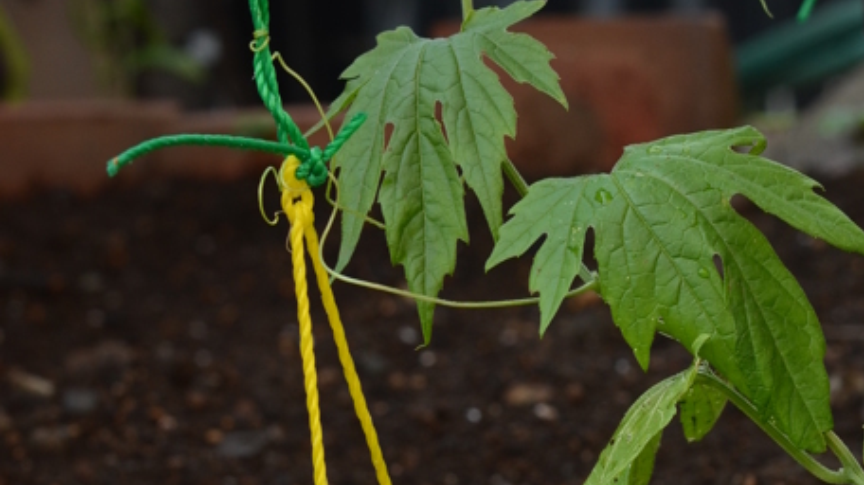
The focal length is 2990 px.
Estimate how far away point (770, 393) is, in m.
0.53
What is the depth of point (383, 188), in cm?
50.1
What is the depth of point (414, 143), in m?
0.50
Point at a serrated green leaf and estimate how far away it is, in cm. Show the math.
Location: (698, 262)
Opposite edges: (546, 180), (821, 340)
Span in the image = √((821 - 546)² + (340 - 180)²) = 318 px
Real span ≈ 5.4 cm
Depth = focal length × real span / span in the image = 2990 × 5.4 / 318 = 50.8 cm
